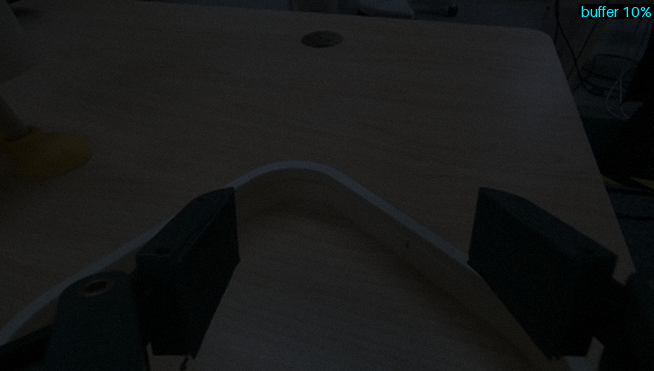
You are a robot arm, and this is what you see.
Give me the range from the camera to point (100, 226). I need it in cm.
20.3
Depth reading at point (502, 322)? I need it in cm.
14.4
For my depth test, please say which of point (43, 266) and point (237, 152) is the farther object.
point (237, 152)
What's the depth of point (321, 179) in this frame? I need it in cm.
18.5
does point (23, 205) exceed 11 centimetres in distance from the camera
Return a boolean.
true
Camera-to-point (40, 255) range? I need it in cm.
19.0
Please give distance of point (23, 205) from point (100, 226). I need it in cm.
6.5
